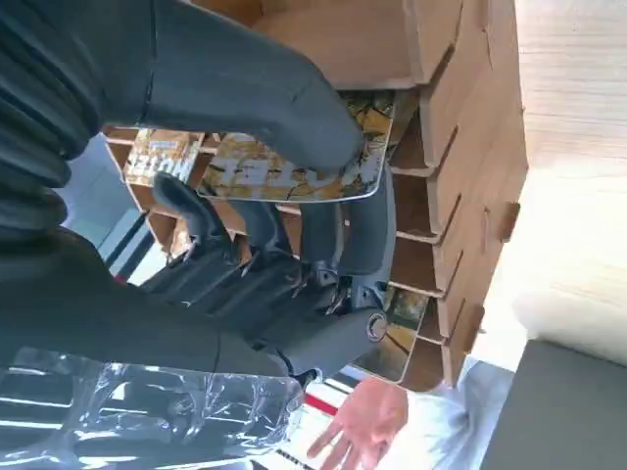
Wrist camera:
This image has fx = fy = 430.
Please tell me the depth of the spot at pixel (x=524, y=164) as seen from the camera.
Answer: 25 cm.
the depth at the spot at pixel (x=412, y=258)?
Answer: 19 cm.
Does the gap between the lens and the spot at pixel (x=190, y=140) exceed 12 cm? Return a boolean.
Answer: True
